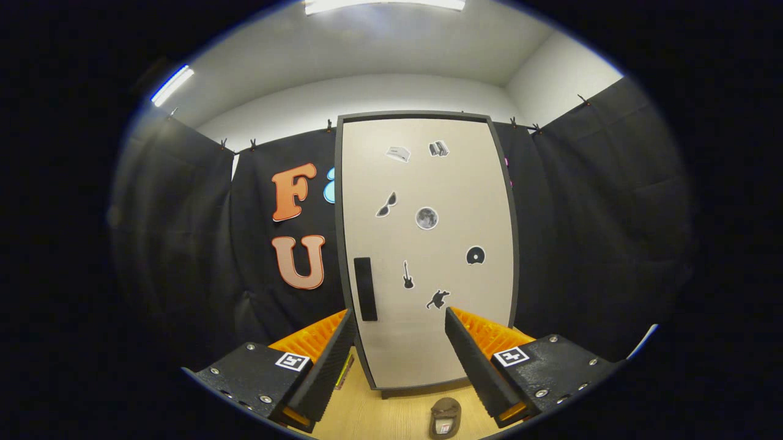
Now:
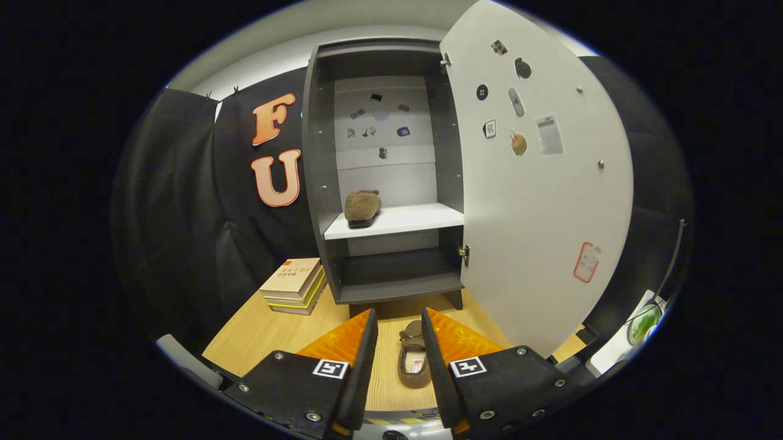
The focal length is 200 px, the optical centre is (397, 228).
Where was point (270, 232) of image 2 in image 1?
[292, 308]
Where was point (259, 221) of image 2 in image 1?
[280, 296]
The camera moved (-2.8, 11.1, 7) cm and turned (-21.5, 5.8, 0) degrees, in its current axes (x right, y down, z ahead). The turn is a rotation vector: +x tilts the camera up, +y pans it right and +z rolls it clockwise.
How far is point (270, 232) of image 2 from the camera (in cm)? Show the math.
Same point in image 1: (292, 308)
Lens distortion: too large to triangulate
Depth ~ 84.2 cm
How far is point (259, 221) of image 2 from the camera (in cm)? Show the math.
Same point in image 1: (280, 296)
Lens distortion: too large to triangulate
Depth ~ 81.8 cm
